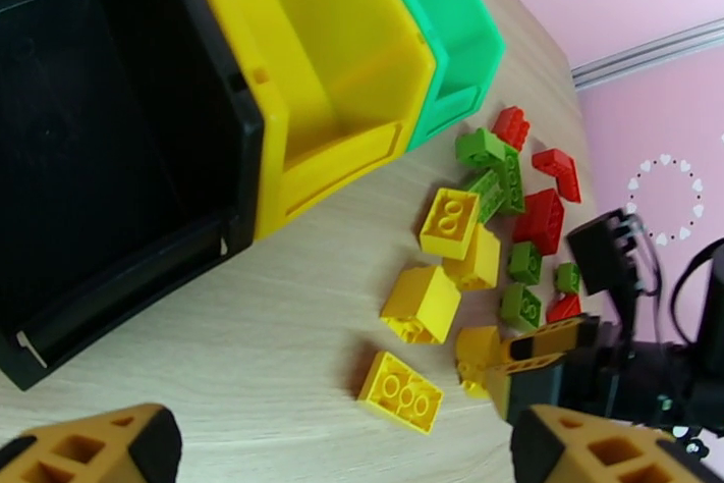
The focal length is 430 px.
**Question:** Where does the yellow bin located at (334, 56) lie vertically with respect to the gripper's line of approach, according to the wrist camera? Measure in cm.
**Answer:** 5.9 up

**Question:** so is the yellow brick located at (420, 310) left of the tool tip or what
Answer yes or no.
**Answer:** No

**Question:** Please find the distance between the red lego located at (512, 127) and the gripper's fingertips. Measure in cm. Just the number.
**Answer:** 38.9

**Question:** Should the gripper go up or down in the onboard camera view so it's aimed squarely at the black bin located at (97, 121)?
**Answer:** up

**Question:** Approach-axis distance from fingertips to the yellow bin located at (334, 56), please. Measure in cm. Just the number.
**Answer:** 21.2

**Question:** Distance from the jaw tips to the black bin located at (97, 121) along the approach axis? Measure in cm. Just the number.
**Answer:** 11.7

